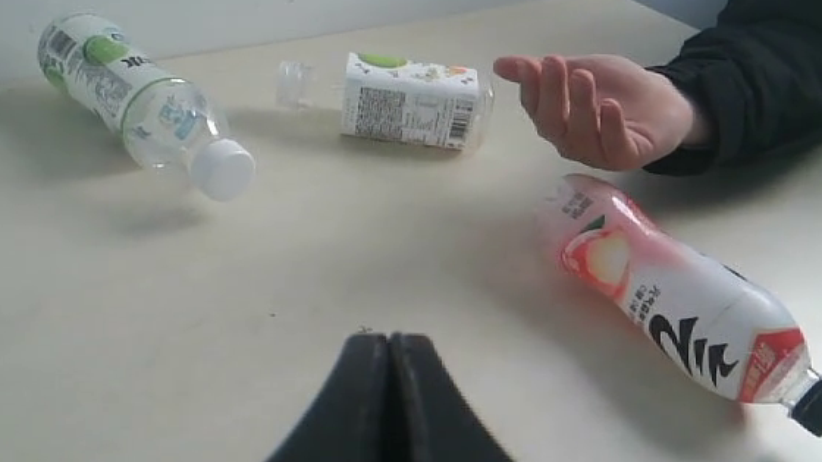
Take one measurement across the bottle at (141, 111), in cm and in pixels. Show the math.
Real size: about 5.5 cm
Edges: (120, 135), (174, 76)
Apparent size = sqrt((174 - 120)^2 + (135 - 76)^2) = 80 px
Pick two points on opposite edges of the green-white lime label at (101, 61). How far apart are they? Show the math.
Real size: about 6.2 cm
Edges: (71, 95), (125, 35)
Apparent size = sqrt((125 - 71)^2 + (95 - 35)^2) = 81 px
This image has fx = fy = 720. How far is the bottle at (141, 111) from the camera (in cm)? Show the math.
Distance = focal length * real size / apparent size = 720 * 5.5 / 80 = 49.5 cm
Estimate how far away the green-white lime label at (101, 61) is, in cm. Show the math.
Distance = focal length * real size / apparent size = 720 * 6.2 / 81 = 55.1 cm
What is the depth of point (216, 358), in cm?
40.2
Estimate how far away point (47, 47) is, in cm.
56.7
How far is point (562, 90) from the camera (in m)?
0.45
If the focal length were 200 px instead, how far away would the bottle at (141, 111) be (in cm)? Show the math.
Distance = focal length * real size / apparent size = 200 * 5.5 / 80 = 13.8 cm
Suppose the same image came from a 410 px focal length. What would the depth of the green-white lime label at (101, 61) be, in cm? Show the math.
Distance = focal length * real size / apparent size = 410 * 6.2 / 81 = 31.4 cm
